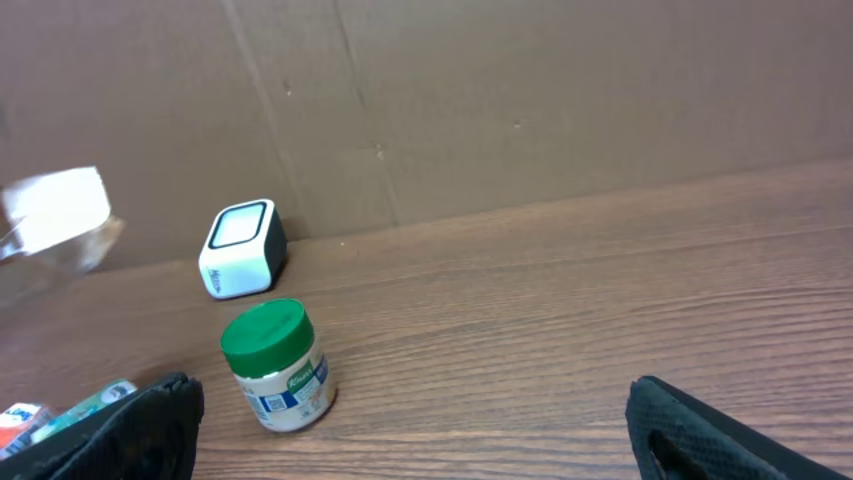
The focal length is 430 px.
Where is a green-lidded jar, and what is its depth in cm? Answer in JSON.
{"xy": [271, 346], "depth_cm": 30.2}
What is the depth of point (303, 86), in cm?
58.2
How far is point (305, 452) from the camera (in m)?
0.315
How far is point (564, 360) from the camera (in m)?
0.338
